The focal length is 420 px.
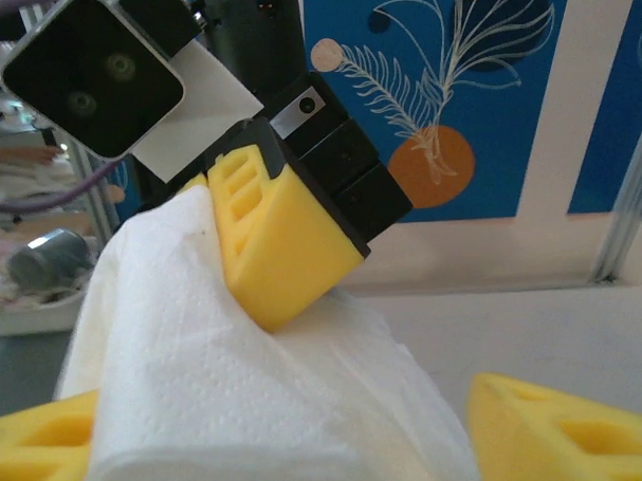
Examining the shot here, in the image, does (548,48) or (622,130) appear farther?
(622,130)

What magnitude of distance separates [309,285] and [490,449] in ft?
0.169

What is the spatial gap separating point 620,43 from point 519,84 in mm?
168

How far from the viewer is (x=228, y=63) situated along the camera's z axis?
21.3 cm

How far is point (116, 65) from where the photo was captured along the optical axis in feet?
0.441

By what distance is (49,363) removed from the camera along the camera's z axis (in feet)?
2.215

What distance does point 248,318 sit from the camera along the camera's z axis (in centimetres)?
8.7

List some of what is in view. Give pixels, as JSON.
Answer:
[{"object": "napkin", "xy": [253, 390]}]

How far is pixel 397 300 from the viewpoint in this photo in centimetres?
81.5

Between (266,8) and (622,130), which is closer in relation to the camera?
(266,8)

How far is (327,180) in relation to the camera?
6.37 inches

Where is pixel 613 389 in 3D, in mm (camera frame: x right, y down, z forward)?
(443, 226, 618)

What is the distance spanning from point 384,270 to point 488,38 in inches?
18.16

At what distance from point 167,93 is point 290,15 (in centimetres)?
10.4

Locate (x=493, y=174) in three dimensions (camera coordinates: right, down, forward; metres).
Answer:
(0.325, -0.124, 0.779)

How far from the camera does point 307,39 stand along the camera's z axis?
0.642m

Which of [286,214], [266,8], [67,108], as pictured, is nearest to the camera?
[286,214]

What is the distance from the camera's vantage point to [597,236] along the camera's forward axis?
2.857ft
